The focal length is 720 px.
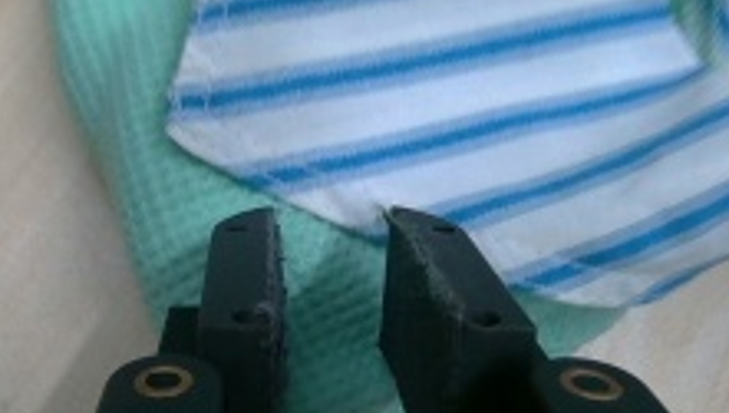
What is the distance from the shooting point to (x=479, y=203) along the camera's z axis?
0.12m

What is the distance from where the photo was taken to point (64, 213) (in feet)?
0.43

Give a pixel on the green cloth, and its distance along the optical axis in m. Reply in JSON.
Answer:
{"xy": [117, 28], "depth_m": 0.119}

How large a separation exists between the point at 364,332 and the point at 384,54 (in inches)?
1.85

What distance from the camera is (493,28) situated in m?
0.13

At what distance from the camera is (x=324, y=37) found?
11.8 cm

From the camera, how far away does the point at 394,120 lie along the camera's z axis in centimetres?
11.7

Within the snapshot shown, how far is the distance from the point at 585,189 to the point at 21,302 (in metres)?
0.10

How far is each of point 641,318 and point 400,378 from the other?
0.08 meters

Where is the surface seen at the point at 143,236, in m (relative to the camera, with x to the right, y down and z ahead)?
(-0.032, 0.004, 0.099)

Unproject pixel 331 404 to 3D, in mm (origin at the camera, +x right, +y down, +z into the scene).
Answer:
(-5, 26, 95)

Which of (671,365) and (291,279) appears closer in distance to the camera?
(291,279)

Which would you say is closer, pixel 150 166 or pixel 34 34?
pixel 150 166

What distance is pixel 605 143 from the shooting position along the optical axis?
0.12 metres

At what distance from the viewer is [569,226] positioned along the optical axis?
11.5cm

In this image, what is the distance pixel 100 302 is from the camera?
12.6 centimetres

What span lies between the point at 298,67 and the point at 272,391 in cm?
5.9
